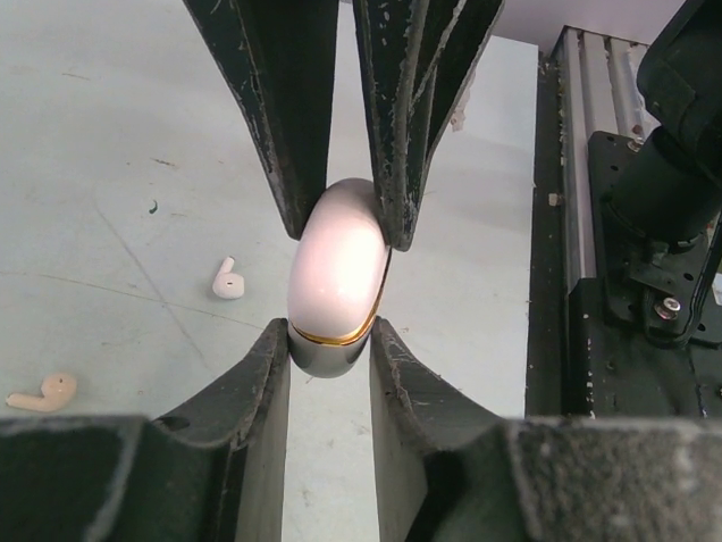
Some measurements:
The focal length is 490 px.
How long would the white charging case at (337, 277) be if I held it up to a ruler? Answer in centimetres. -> 5.4 centimetres
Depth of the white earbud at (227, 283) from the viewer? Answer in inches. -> 11.3 inches
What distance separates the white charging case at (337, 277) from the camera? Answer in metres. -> 0.119 metres
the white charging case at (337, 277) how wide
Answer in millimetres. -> 23 millimetres
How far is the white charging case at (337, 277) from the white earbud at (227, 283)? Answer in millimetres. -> 182 millimetres
